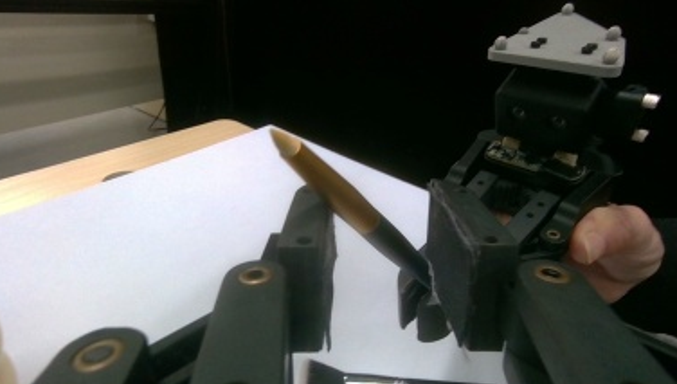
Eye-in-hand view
Query: Could you estimate how far the spot at (461, 240) is from the camera?
Result: approx. 3.1 inches
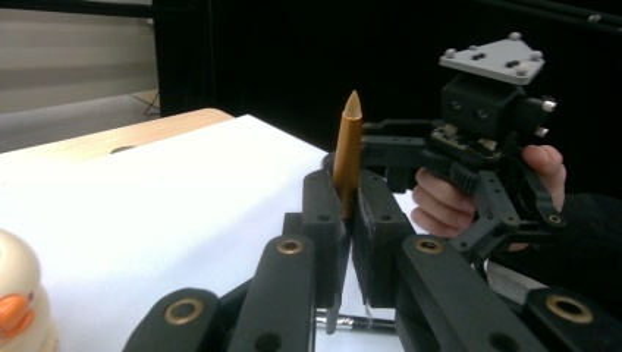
Query: Could you estimate how far the spot at (279, 56) is from the camera?
Result: approx. 49.9 inches
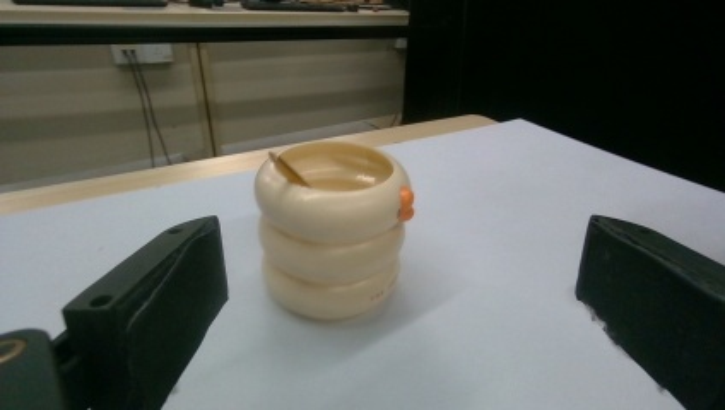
Query: Could you estimate how far the spot at (513, 55) is from the camera?
Result: approx. 51.4 inches
